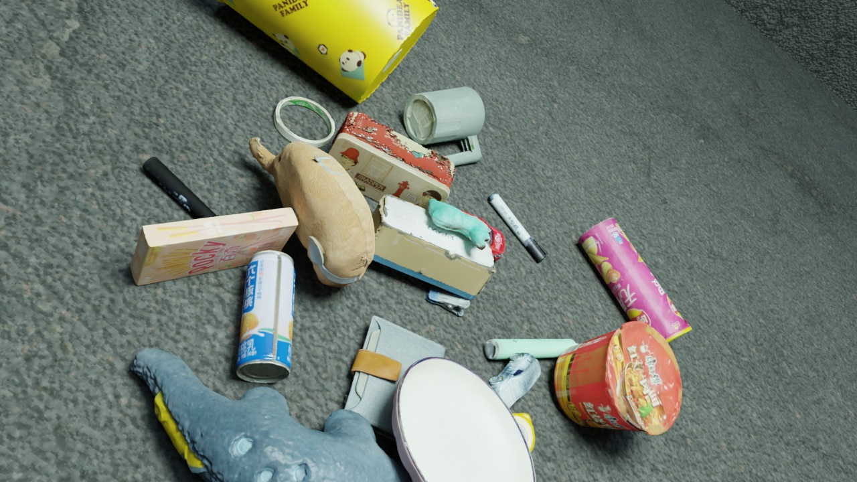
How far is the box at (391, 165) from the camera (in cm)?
84.4
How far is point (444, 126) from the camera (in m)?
0.928
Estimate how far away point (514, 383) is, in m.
0.750
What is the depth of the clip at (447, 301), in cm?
80.7
